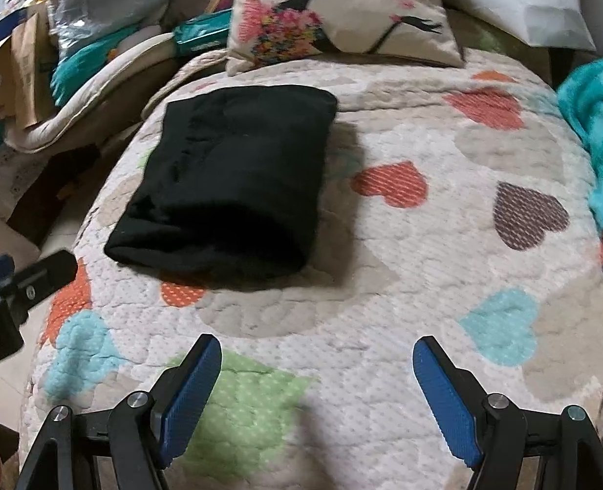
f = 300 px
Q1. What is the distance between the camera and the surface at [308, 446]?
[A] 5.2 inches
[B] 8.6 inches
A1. A

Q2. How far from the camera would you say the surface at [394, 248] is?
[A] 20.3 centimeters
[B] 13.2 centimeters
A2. A

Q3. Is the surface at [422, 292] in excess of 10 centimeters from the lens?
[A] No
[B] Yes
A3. B

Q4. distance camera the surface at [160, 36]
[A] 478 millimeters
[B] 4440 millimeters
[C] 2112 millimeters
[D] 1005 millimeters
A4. A

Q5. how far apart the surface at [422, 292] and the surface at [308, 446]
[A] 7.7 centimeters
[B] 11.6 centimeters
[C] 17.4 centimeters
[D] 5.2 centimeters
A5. B

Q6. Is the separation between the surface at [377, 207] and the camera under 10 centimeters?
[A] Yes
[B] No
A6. B

